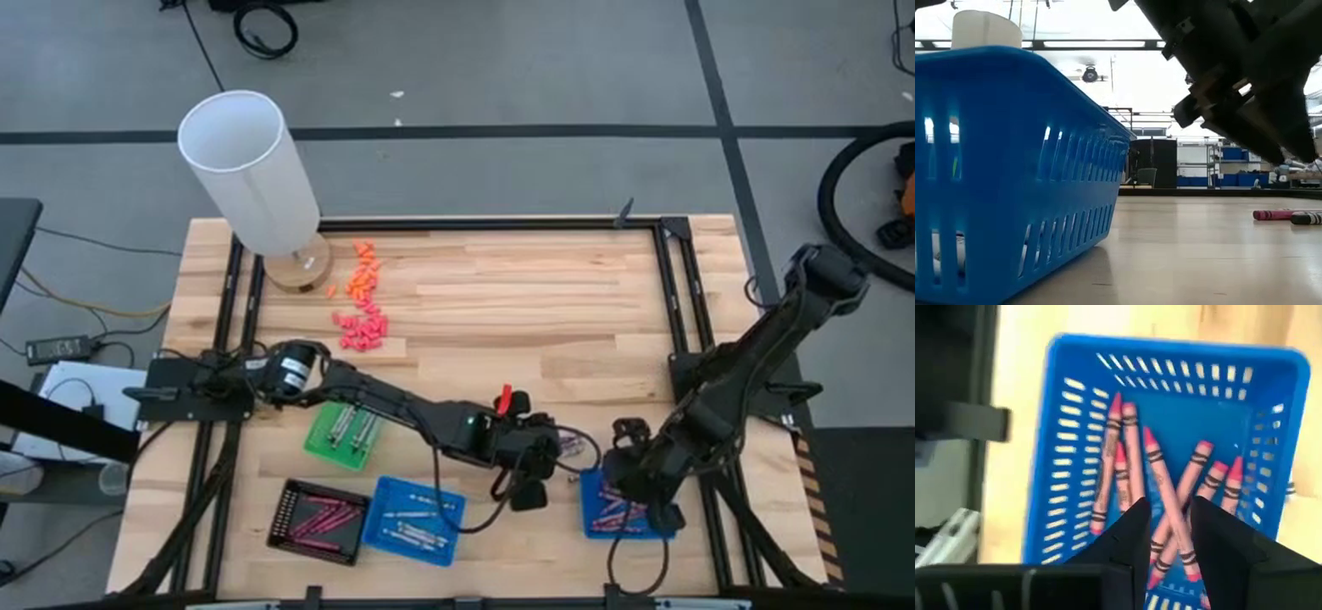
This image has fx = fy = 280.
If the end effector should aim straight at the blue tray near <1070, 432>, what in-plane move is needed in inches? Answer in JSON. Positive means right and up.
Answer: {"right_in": -2.1, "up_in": 0.6}
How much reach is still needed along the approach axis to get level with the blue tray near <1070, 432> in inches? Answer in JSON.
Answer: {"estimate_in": 2.0}
